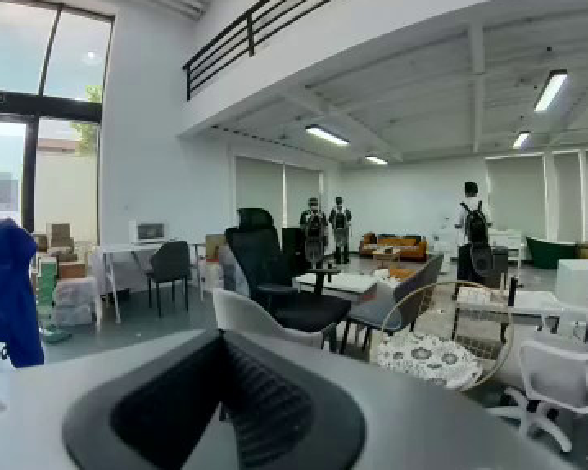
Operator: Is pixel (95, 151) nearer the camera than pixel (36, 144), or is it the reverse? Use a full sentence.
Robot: In this photo, of pixel (95, 151) and pixel (36, 144), the one closer to the camera is pixel (36, 144).
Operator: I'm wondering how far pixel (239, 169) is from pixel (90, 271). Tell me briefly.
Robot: Pixel (90, 271) and pixel (239, 169) sit about 313 cm from each other.
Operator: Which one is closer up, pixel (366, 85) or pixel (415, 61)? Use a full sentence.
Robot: Between pixel (366, 85) and pixel (415, 61), the one more in the foreground is pixel (415, 61).
